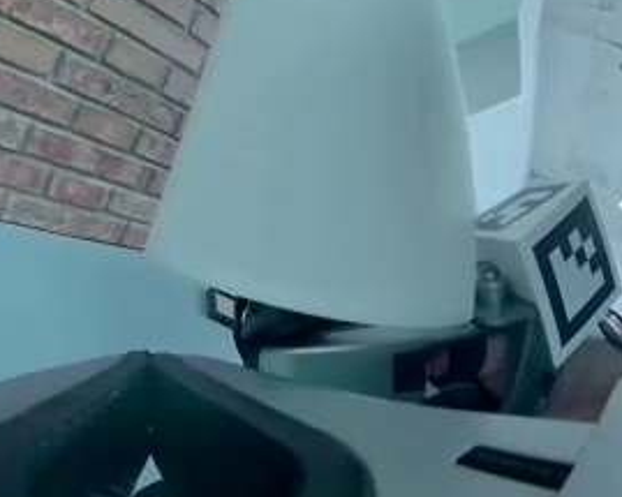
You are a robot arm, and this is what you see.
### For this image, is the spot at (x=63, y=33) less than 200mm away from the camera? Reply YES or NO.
NO

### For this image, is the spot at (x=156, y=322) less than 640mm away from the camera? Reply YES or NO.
YES

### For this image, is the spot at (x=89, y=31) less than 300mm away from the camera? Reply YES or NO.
NO

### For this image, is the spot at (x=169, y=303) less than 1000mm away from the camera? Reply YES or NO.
YES

